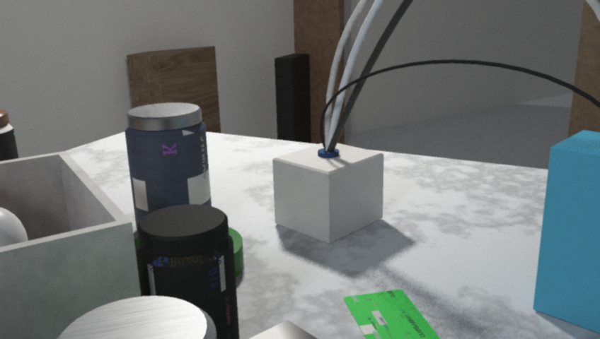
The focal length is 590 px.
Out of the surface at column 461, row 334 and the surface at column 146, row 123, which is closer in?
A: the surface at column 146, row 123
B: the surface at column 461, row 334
B

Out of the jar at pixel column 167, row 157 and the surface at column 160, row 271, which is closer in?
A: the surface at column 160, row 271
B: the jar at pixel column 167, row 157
A

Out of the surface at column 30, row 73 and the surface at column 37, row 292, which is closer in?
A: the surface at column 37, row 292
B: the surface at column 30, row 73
A

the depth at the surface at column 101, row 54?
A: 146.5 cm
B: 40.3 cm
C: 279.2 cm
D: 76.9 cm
C

